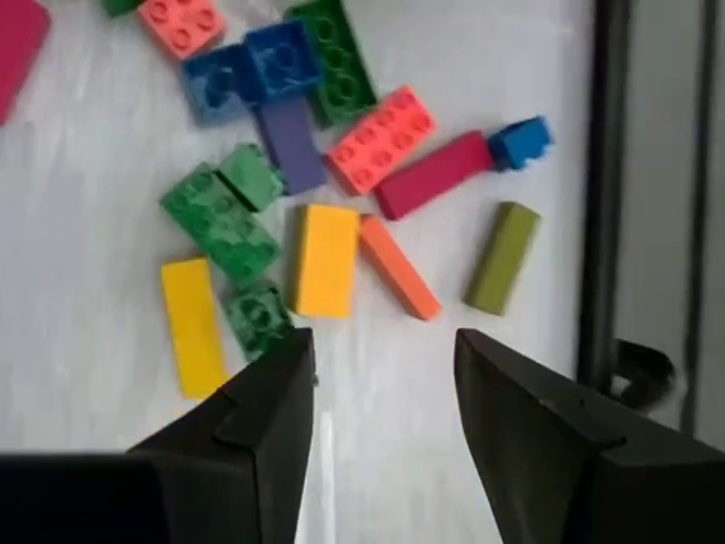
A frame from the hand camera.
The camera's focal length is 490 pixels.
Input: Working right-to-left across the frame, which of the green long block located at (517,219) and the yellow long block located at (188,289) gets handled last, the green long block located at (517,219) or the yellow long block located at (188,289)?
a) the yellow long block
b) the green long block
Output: a
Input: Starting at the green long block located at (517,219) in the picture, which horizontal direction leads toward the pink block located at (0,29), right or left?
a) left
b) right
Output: a
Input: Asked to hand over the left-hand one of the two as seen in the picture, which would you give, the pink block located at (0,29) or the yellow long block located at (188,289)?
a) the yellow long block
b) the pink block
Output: b
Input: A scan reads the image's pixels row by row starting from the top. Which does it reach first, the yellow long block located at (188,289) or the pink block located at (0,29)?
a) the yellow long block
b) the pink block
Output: b
